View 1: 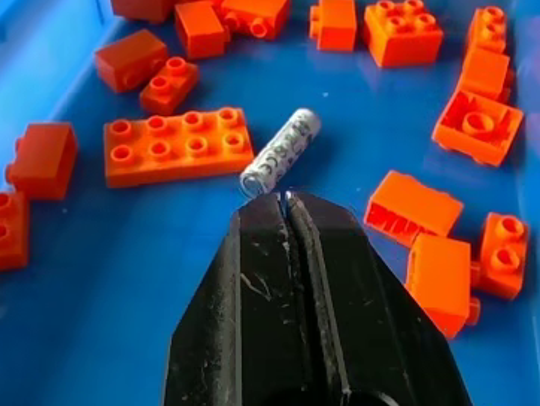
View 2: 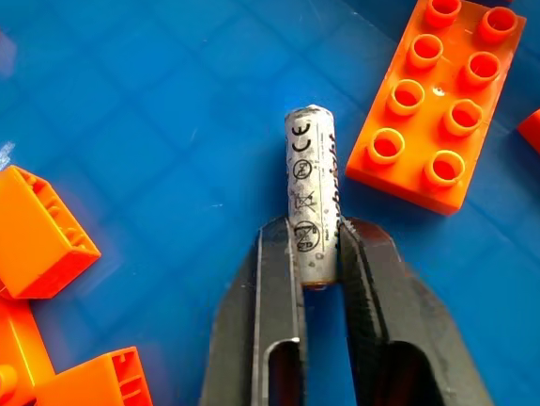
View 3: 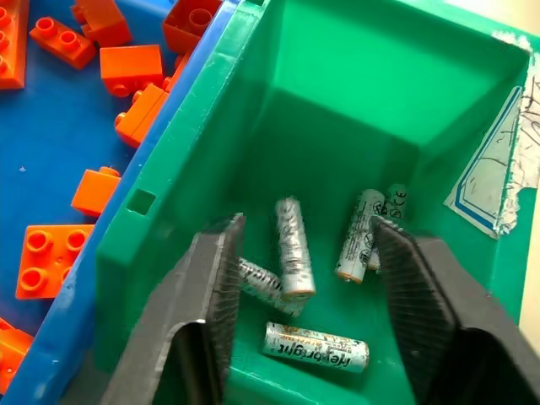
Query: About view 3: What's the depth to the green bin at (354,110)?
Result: 8.1 inches.
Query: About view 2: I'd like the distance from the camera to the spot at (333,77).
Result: Approximately 4.8 inches.
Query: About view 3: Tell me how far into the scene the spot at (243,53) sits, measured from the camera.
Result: Around 5.0 inches.
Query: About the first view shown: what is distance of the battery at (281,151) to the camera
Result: 9.1 inches, roughly.
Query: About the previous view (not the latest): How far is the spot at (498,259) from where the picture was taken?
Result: It's roughly 4.1 inches from the lens.
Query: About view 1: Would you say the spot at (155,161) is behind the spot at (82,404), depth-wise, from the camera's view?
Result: yes
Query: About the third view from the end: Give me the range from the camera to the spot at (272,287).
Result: Roughly 2.7 inches.
